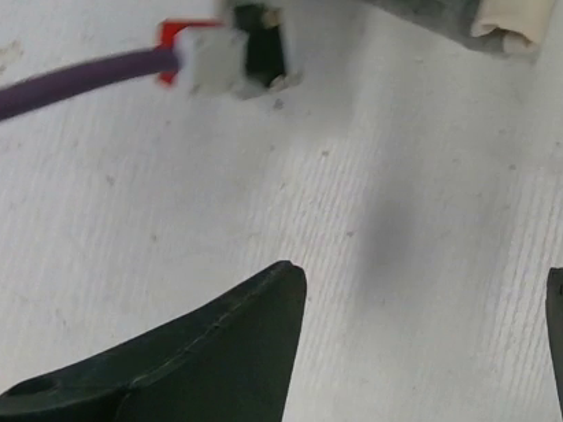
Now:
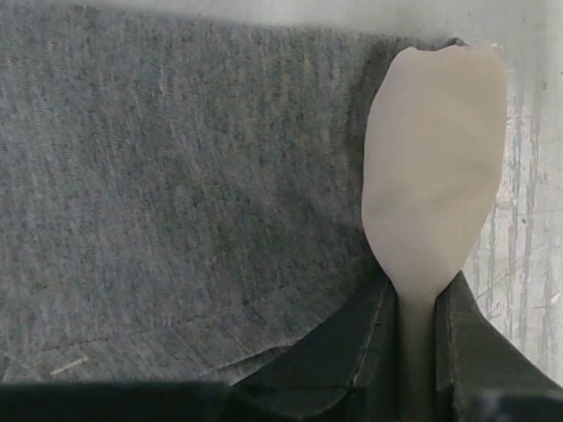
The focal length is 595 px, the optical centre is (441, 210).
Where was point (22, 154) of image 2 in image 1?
out of view
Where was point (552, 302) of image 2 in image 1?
[550, 28]
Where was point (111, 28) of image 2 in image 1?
out of view
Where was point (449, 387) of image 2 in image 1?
on the gripper
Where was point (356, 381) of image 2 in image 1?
on the gripper
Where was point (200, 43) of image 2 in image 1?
out of view
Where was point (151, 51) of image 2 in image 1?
out of view
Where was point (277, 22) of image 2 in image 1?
out of view
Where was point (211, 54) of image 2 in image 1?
out of view
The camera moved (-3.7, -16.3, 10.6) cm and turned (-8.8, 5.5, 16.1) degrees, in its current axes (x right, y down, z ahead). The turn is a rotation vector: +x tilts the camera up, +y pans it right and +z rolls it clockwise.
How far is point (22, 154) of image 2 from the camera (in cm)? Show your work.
Match in image 1: out of view, so can't triangulate
Depth by eye: about 13.5 cm
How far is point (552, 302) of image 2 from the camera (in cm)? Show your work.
Match in image 1: (550, 28)
Lens distortion: small
Corrected for the turn = (550, 28) rotated by (8.8, -5.5, -16.1) degrees = (427, -91)
Disparity in y = -91 - 302 = -393 px
Pixels from centre = -91 - 210 = -301 px
Depth = (focal length * move down - pixels from centre * move ahead) / disparity = (595 * (-16.3) - (-301) * 10.6) / (-393) = (-9698.5 - (-3190.6)) / (-393) = -6507.9 / (-393) = 16.6 cm
